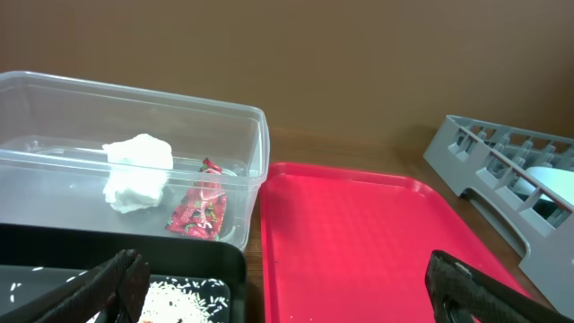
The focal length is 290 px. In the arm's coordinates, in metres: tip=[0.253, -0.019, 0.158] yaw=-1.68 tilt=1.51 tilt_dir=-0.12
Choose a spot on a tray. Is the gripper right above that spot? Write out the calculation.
Tray: pixel (355, 224)
Going straight down, the gripper lands: below the image
Error right in the image: about 0.128 m
Error up in the image: about 0.234 m
Image right, in the arm's axes = (cos(yaw), sin(yaw)) = (cos(-1.68), sin(-1.68)) = (-0.109, -0.994)
Image up, in the arm's axes = (-sin(yaw), cos(yaw)) = (0.994, -0.109)
Move = error right * image right + error up * image up = 0.128 * (-0.109, -0.994) + 0.234 * (0.994, -0.109) = (0.219, -0.153) m
New position = tip + move = (0.253, -0.019) + (0.219, -0.153) = (0.472, -0.172) m
Distance to move = sqrt(0.219^2 + (-0.153)^2) = 0.267 m
Lined up (within 0.02 m)? 0.267 >= 0.02, so no
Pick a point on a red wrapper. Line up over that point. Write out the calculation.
Red wrapper: pixel (195, 220)
Going straight down, the gripper lands: below the image
Error right in the image: about -0.071 m
Error up in the image: about 0.181 m
Image right, in the arm's axes = (cos(yaw), sin(yaw)) = (cos(-1.68), sin(-1.68)) = (-0.109, -0.994)
Image up, in the arm's axes = (-sin(yaw), cos(yaw)) = (0.994, -0.109)
Move = error right * image right + error up * image up = -0.071 * (-0.109, -0.994) + 0.181 * (0.994, -0.109) = (0.188, 0.051) m
New position = tip + move = (0.253, -0.019) + (0.188, 0.051) = (0.441, 0.032) m
Distance to move = sqrt(0.188^2 + 0.051^2) = 0.195 m
Lined up already (within 0.02 m)? 0.195 >= 0.02, so no
